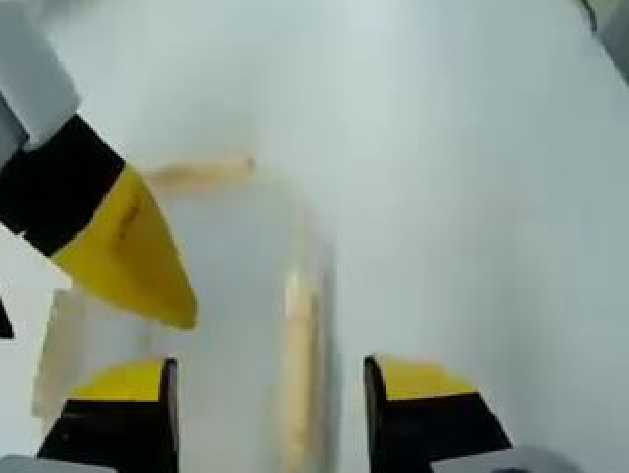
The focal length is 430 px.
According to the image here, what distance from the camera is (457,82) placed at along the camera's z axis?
0.273 meters

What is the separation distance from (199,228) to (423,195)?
0.137 metres

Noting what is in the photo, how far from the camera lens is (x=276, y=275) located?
0.240 m

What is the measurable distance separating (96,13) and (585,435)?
0.633 m

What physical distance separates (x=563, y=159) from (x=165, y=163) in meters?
0.270

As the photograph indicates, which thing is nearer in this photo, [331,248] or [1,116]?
[1,116]

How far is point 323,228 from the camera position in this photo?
0.247 m

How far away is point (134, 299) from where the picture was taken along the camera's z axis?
0.102 meters

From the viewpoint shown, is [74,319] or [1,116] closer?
[1,116]

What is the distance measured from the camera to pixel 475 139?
0.250m

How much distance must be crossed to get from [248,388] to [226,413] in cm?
1.8

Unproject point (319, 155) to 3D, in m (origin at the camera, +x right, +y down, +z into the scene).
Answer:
(0.003, -0.051, 0.270)

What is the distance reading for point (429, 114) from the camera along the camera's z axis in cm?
26.6

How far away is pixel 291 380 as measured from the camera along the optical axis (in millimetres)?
212

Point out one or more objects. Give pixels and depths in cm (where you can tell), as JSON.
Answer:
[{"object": "clear rectangular plastic food container", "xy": [216, 382]}, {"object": "round white tabletop", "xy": [459, 118], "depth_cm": 25.9}]

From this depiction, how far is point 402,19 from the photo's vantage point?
0.312 metres

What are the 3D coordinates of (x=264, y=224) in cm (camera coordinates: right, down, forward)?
(-3.0, -0.7, 25.6)

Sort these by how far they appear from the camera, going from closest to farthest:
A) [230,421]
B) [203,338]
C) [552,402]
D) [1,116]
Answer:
1. [1,116]
2. [552,402]
3. [230,421]
4. [203,338]
